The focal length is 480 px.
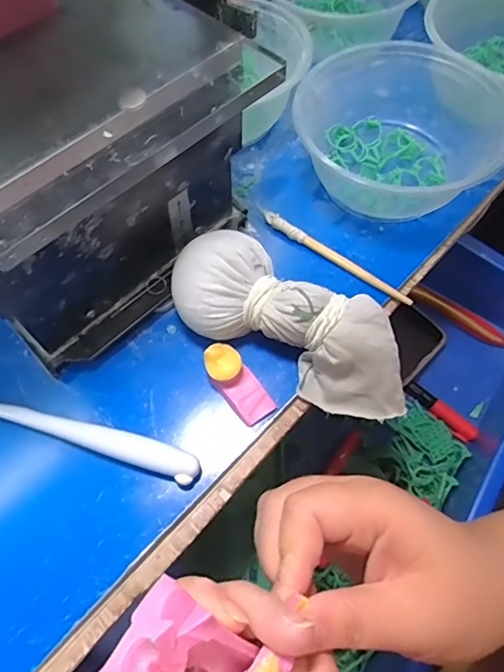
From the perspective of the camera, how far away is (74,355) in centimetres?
28.0

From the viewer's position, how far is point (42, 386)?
0.942 feet

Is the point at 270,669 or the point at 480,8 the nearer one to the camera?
the point at 270,669

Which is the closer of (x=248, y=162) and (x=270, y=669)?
(x=270, y=669)

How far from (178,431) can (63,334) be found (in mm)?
86

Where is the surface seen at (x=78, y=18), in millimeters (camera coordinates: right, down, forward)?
(-79, -144, 201)

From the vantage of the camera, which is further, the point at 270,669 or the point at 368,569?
the point at 368,569

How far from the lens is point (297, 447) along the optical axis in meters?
0.399

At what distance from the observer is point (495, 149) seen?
0.298 meters

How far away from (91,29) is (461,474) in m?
0.395

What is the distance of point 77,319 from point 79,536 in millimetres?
113

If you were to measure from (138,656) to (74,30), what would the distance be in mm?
238

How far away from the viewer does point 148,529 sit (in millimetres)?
257

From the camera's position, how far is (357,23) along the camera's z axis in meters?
0.387

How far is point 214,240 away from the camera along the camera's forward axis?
26.9 centimetres

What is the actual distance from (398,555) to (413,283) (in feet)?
0.566

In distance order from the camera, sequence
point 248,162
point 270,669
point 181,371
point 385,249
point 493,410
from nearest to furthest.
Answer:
point 270,669 → point 181,371 → point 385,249 → point 248,162 → point 493,410

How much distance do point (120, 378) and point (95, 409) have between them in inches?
0.89

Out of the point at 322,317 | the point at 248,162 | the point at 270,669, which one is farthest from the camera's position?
the point at 248,162

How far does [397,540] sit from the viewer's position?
0.211 meters

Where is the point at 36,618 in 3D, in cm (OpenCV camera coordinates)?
(-10.2, 13.2, 24.0)

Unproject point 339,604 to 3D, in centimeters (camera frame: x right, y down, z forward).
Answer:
(3.3, 10.2, 20.2)

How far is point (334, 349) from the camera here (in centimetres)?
26.1
